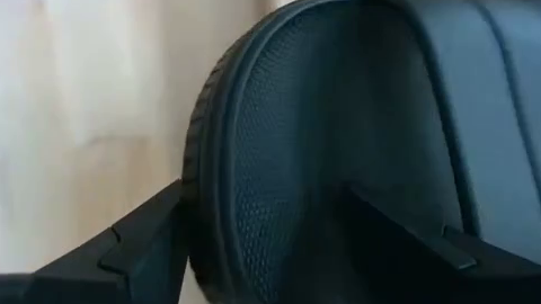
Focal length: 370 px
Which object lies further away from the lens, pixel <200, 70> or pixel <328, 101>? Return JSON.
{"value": "pixel <200, 70>"}

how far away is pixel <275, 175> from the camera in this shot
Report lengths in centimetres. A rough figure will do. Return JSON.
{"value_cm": 10}

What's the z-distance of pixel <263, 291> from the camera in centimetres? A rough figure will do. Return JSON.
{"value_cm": 9}

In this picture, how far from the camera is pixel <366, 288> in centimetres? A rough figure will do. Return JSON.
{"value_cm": 10}

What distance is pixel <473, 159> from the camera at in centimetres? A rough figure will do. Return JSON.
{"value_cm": 10}

